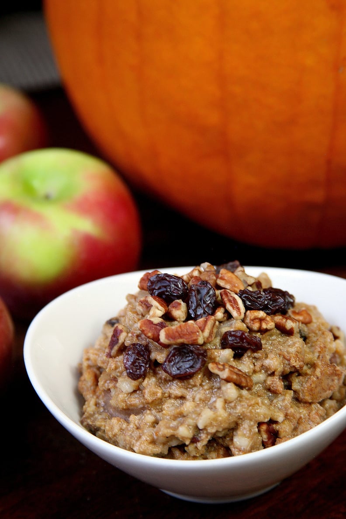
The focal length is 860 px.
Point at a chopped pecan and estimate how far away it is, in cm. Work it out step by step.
Position in the image: (231, 374)
Edges: (208, 364), (253, 384)
Span in pixels = √((253 − 208)² + (384 − 364)²) = 49 px
Real span ≈ 1.5 cm
Depth = focal length × real span ÷ span in pixels = 860 × 1.5 ÷ 49 = 26.3 cm
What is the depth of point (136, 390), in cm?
26.8
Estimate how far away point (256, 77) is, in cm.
36.2
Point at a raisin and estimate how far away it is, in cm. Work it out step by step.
Position in the image: (267, 300)
Edges: (238, 295), (293, 302)
Span in pixels = √((293 − 238)² + (302 − 295)²) = 55 px
Real span ≈ 1.8 cm
Depth = focal length × real span ÷ span in pixels = 860 × 1.8 ÷ 55 = 28.1 cm
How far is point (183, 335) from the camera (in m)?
0.261
